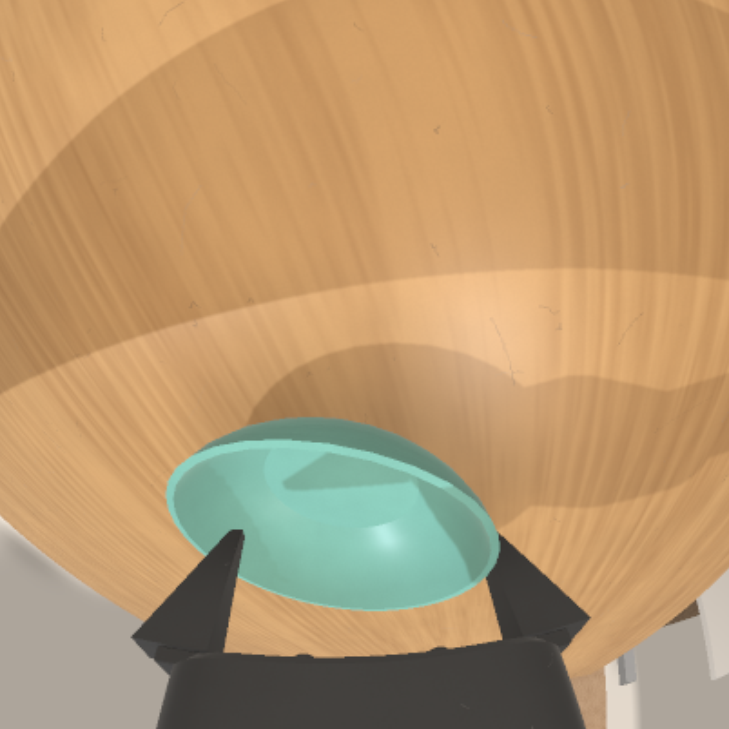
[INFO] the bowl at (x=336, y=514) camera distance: 157 millimeters
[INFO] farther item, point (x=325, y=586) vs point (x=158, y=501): point (x=158, y=501)
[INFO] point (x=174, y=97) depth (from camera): 70 millimeters
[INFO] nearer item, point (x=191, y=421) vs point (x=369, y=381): point (x=369, y=381)
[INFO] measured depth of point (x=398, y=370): 114 millimeters
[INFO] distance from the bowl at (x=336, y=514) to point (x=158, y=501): 115 millimeters
